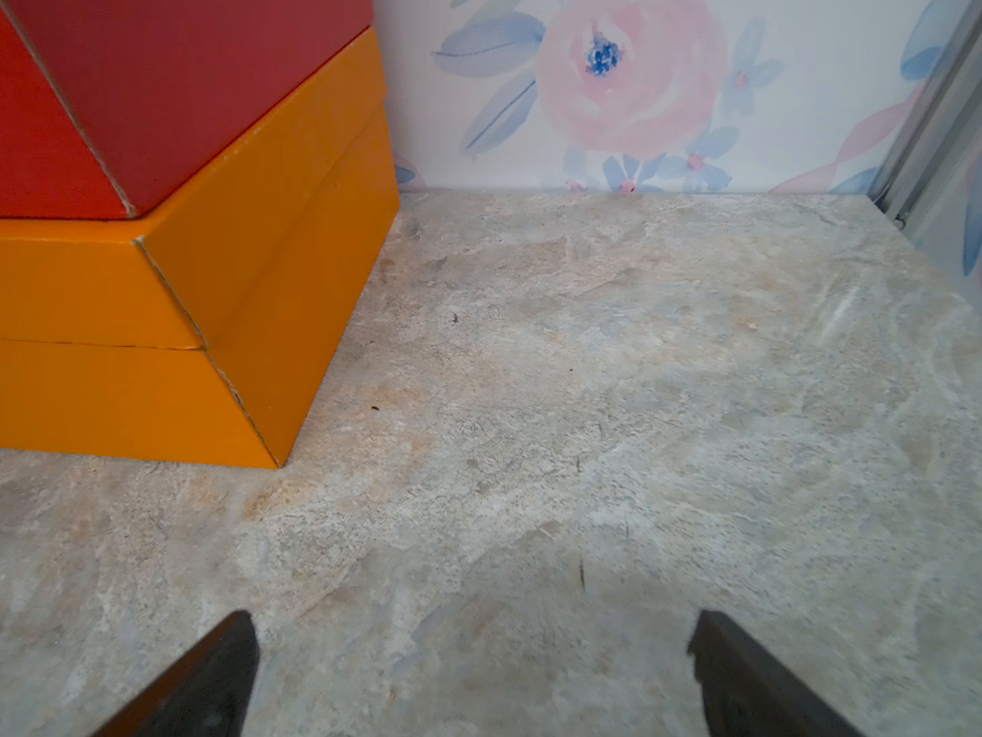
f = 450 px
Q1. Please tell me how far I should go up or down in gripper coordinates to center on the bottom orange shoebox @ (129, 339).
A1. up: 3.0 cm

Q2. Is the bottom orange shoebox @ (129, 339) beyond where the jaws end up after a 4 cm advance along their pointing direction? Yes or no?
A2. yes

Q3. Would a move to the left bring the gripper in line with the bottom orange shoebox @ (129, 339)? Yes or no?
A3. yes

